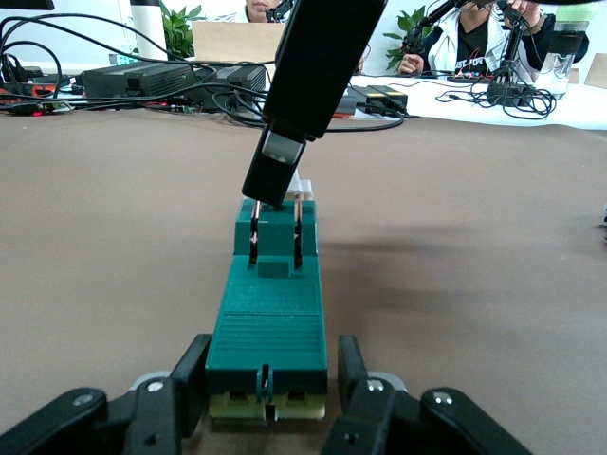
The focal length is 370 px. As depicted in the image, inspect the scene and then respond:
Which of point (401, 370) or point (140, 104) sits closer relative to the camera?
point (401, 370)

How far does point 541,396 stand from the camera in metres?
0.155

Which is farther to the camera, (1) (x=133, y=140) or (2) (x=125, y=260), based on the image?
(1) (x=133, y=140)

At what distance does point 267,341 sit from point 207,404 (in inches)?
1.54

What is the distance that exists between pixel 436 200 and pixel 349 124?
0.284 metres

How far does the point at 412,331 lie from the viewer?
0.187 metres

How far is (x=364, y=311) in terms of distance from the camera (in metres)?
0.199

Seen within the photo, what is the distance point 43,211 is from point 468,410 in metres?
0.325

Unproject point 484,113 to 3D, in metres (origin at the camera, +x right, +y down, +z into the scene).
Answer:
(0.343, -0.228, 0.703)

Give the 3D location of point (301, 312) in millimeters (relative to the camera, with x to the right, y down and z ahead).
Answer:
(-2, 33, 151)

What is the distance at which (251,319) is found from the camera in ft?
0.483

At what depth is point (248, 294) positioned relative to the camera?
0.527 feet

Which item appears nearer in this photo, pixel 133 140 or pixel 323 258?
pixel 323 258

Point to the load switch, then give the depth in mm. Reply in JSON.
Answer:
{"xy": [270, 304], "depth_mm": 155}

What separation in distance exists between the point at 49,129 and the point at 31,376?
46.4 cm

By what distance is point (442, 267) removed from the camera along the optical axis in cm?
23.8

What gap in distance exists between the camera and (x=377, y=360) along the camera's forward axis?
0.558 feet

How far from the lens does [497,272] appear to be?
0.767 feet
